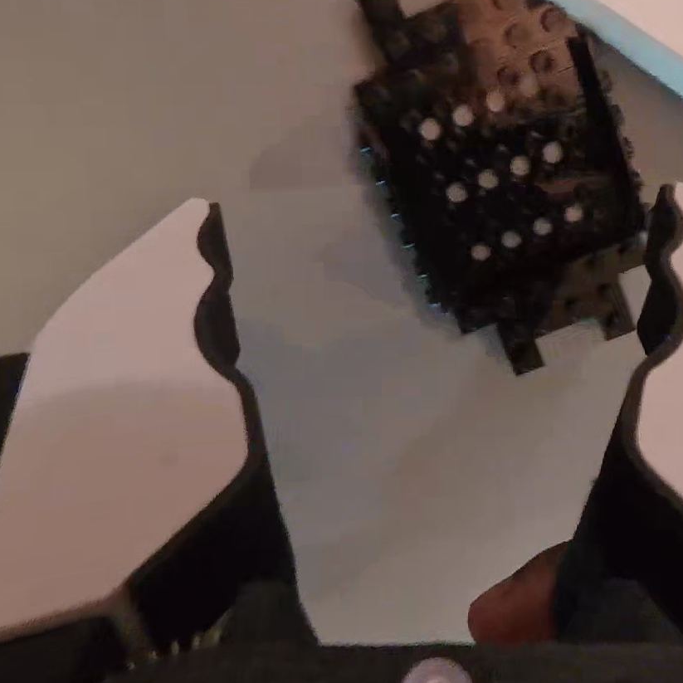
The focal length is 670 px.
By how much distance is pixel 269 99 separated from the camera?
0.145 metres

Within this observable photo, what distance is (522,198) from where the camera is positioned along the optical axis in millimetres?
144

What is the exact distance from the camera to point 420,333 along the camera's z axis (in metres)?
0.169

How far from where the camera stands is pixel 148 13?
0.139 metres

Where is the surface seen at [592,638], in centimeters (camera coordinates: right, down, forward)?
(2.2, 2.5, 5.9)

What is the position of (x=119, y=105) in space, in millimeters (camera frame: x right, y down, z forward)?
(-47, -53, 149)

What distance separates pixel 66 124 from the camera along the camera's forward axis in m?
0.152

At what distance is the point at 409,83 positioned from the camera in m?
0.133

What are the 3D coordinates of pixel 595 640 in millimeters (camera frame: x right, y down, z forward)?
(22, 25, 58)

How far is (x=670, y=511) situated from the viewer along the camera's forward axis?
0.066 metres

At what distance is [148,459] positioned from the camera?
80mm

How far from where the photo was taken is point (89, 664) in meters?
0.066
